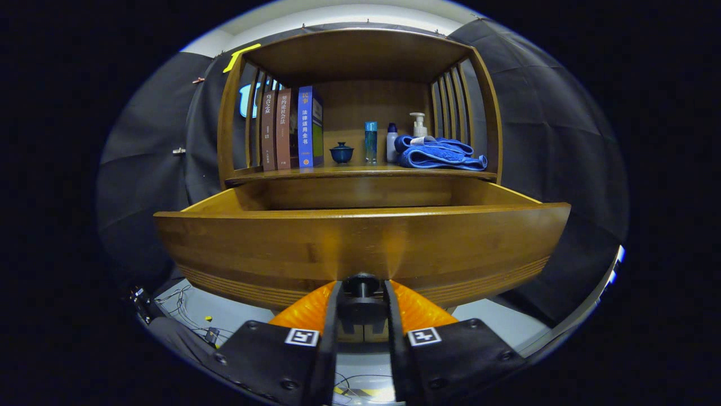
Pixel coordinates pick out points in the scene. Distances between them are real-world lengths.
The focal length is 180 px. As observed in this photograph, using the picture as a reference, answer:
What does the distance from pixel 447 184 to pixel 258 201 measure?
0.418 meters

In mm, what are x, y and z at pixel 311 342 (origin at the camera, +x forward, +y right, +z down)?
(58, -23, 67)

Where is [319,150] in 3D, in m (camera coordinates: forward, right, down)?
(0.560, -0.145, -0.222)

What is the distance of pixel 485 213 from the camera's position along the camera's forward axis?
13.0 cm

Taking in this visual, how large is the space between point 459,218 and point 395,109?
0.600 m

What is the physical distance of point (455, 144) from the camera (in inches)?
13.66

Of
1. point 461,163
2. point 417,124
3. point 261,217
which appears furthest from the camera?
point 417,124

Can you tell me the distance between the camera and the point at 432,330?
0.212ft

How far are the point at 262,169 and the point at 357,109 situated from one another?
1.305ft

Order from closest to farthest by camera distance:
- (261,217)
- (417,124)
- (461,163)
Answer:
(261,217)
(461,163)
(417,124)

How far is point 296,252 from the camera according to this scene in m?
0.138

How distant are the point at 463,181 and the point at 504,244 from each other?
0.806 ft

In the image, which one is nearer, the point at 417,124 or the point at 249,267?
the point at 249,267

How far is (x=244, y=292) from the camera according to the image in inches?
6.09

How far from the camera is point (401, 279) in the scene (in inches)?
5.85

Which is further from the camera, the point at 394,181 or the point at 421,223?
the point at 394,181

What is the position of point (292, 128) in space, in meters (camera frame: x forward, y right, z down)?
(0.444, -0.201, -0.265)

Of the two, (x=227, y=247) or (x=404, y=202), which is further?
(x=404, y=202)

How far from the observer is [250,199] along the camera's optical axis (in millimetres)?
317

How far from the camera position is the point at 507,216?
0.132m

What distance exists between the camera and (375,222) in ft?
0.427

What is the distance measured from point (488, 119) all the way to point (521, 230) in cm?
27.4

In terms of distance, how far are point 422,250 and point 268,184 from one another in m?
0.374
